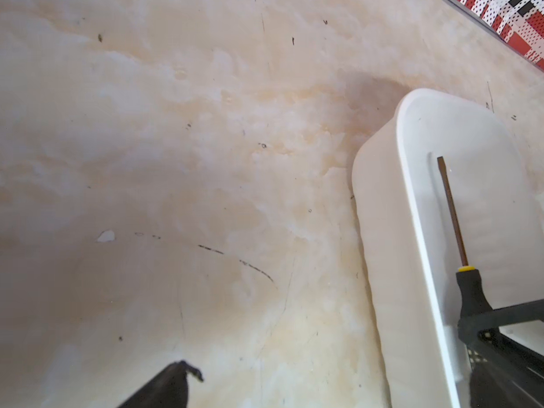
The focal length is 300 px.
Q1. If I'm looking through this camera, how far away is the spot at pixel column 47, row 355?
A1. About 140 millimeters.

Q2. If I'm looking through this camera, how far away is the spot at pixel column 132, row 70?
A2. About 190 millimeters.

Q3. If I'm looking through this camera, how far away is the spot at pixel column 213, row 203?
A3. About 184 millimeters.

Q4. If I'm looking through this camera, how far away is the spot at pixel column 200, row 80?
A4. About 205 millimeters.

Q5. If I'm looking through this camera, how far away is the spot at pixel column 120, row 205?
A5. About 167 millimeters.

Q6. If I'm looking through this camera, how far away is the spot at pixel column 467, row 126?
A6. About 238 millimeters.

